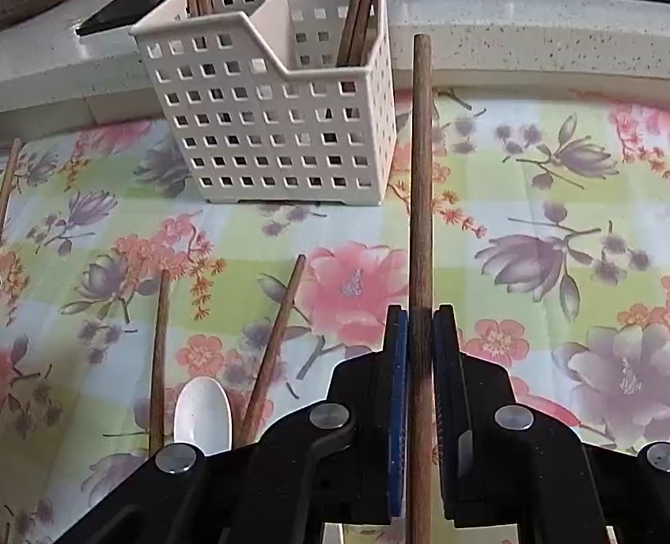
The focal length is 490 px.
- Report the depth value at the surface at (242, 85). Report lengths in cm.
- 27.2 cm
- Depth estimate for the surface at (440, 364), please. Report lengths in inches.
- 3.9 in
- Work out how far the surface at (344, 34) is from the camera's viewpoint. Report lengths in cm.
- 28.1 cm
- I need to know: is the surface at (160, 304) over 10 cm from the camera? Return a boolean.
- true
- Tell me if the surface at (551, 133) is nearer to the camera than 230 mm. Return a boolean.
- false
